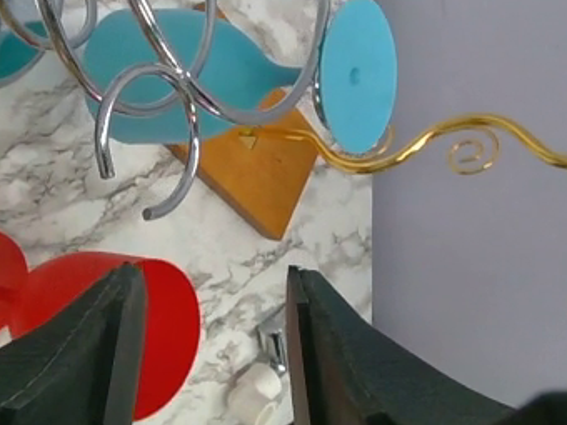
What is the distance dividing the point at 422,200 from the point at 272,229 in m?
0.26

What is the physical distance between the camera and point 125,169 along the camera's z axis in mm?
515

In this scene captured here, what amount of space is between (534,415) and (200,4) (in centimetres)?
55.8

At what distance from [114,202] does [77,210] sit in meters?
0.04

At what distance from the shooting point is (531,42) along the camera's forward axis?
0.72 m

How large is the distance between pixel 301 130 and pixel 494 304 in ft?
1.10

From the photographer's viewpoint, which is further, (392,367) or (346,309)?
(346,309)

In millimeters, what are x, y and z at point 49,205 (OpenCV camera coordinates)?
(-169, -5, 463)

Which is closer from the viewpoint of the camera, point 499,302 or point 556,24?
point 556,24

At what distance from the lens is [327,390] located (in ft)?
0.27

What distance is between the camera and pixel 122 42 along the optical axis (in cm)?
37.2

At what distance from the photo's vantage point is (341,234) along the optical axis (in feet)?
2.58

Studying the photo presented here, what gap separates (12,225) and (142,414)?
18.4cm

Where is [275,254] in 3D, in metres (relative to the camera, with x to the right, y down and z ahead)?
(-0.009, 0.044, 0.689)

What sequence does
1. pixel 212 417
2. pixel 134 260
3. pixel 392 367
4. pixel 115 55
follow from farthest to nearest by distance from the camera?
pixel 212 417 → pixel 115 55 → pixel 134 260 → pixel 392 367

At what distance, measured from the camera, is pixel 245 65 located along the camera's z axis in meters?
0.35

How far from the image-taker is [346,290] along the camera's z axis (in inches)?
32.02

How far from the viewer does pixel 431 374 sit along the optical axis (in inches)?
3.44

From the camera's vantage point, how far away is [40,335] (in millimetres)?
98

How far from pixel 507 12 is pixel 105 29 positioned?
0.50m

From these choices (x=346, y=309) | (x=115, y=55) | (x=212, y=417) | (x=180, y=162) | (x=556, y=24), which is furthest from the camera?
(x=556, y=24)

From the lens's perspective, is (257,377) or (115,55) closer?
(115,55)

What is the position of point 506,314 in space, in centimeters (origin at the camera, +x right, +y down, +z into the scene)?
(26.3, 12.1, 79.4)
